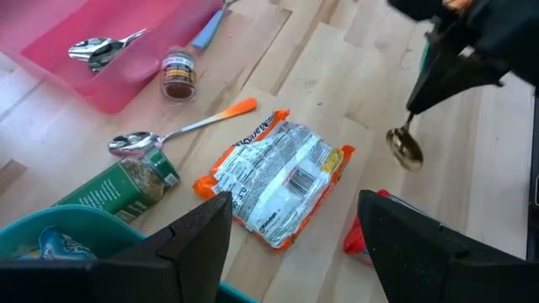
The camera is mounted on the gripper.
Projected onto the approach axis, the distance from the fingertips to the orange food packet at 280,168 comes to 0.15 m.
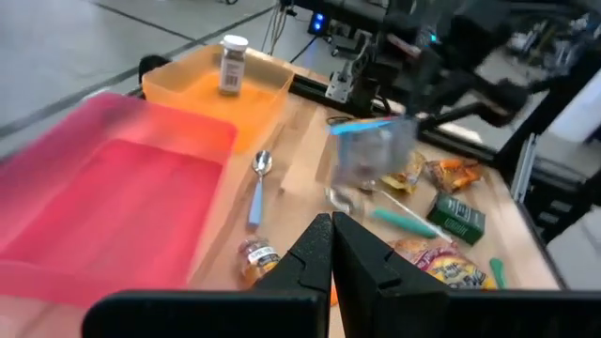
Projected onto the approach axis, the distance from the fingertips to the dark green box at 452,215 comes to 0.32 m.
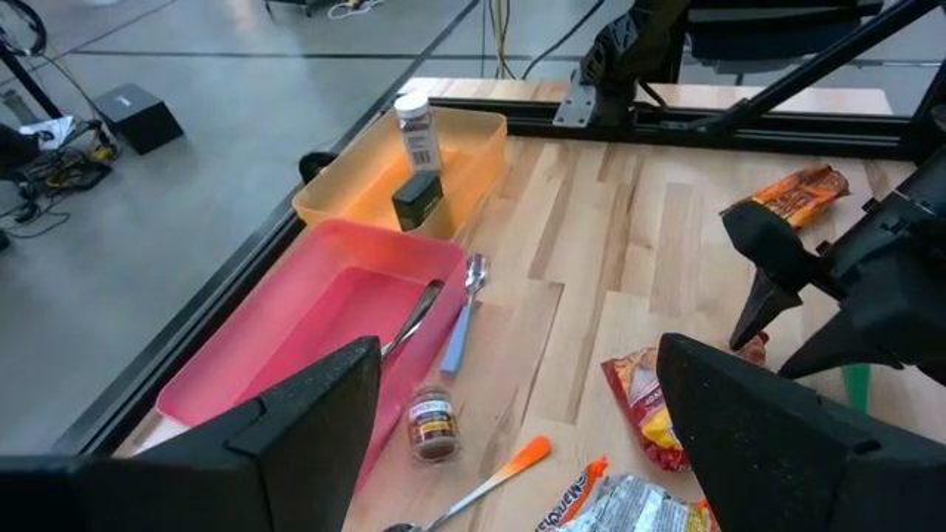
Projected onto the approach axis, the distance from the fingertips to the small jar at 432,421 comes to 0.22 m.
